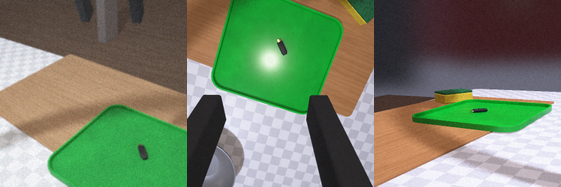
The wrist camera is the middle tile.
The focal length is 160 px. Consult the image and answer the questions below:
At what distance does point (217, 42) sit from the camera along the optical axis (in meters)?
0.369

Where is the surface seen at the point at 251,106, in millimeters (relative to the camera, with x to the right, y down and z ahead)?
(-75, 33, 410)

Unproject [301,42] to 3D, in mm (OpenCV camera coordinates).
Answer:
(52, -125, 383)

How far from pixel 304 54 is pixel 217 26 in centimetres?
21.8

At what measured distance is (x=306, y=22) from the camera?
0.375 m

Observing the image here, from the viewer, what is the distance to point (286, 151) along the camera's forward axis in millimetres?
444

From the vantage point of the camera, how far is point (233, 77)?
1.266ft

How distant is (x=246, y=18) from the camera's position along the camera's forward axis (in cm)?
36.2

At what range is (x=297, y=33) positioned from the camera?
1.240 feet

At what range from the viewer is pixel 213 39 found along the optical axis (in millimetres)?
368

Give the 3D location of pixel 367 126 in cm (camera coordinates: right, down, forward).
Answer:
(24.4, 9.2, 44.8)

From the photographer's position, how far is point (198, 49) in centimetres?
36.9

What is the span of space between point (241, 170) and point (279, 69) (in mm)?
303

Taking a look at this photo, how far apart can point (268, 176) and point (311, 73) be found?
12.42 inches

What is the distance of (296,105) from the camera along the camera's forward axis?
0.414 metres

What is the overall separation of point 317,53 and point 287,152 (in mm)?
280
